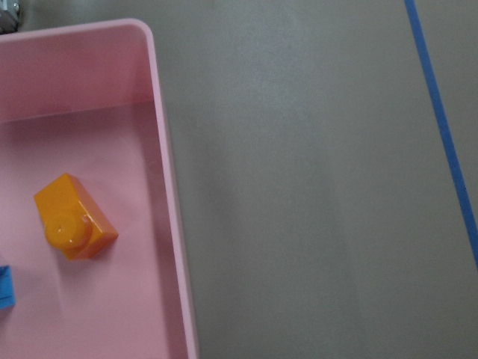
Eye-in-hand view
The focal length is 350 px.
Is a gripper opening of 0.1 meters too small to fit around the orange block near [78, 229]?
No

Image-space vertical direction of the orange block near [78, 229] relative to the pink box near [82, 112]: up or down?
Down

